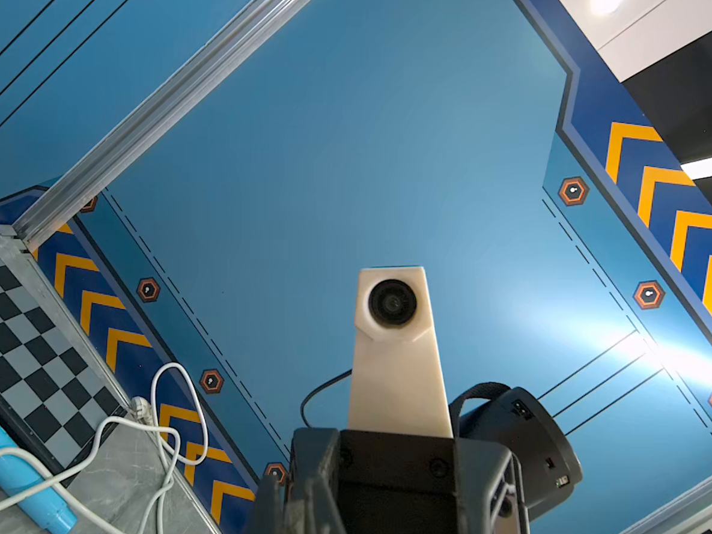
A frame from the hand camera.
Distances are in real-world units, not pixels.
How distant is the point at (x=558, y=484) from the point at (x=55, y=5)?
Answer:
Around 0.603 metres, point to point.
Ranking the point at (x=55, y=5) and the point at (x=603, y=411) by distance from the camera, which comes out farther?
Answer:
The point at (x=603, y=411) is further.
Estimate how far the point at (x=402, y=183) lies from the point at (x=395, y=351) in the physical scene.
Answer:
0.543 metres
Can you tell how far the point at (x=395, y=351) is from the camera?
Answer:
Approximately 0.197 metres.
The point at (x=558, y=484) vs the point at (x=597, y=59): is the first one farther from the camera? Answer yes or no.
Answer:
no
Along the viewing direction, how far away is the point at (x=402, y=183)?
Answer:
Close to 0.709 metres.
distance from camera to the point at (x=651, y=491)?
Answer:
Close to 0.758 metres.
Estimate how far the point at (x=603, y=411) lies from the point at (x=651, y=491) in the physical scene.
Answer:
roughly 0.150 metres
